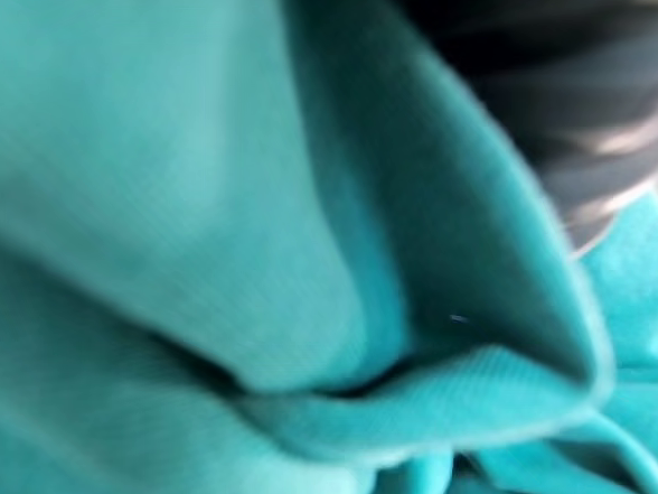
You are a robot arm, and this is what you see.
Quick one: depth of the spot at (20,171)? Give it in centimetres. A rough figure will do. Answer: 5 cm
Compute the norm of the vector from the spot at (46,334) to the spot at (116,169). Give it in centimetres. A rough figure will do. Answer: 3 cm
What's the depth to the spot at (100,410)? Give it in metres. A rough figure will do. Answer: 0.06 m
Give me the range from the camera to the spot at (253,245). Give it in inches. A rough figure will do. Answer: 2 in
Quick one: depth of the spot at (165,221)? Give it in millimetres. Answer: 49 mm
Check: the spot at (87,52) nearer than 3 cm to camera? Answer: No
